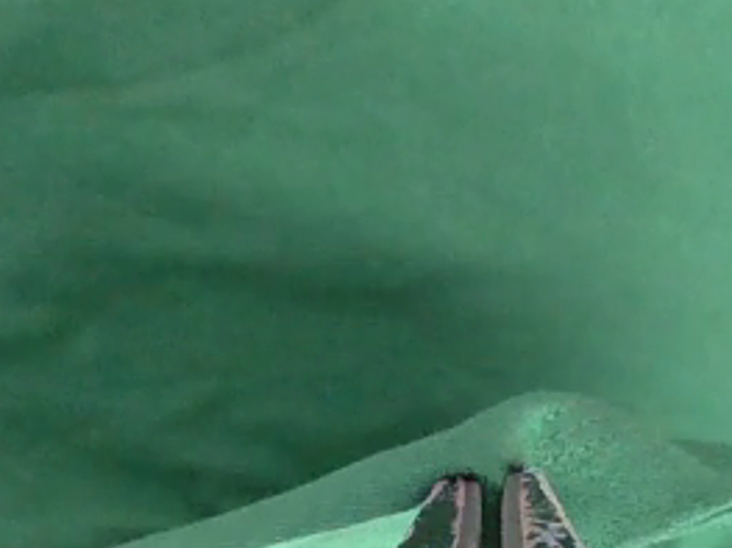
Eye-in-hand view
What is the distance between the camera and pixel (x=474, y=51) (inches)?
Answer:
11.7 inches or so.
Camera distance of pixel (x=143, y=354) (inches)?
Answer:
Its depth is about 11.6 inches.
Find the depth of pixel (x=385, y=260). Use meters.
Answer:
Depth: 0.304 meters.
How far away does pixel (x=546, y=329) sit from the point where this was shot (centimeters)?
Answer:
It's 31.8 centimeters away.
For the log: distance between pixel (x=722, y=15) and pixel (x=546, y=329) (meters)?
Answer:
Approximately 0.103 meters.
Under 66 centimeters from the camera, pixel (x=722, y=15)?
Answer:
yes
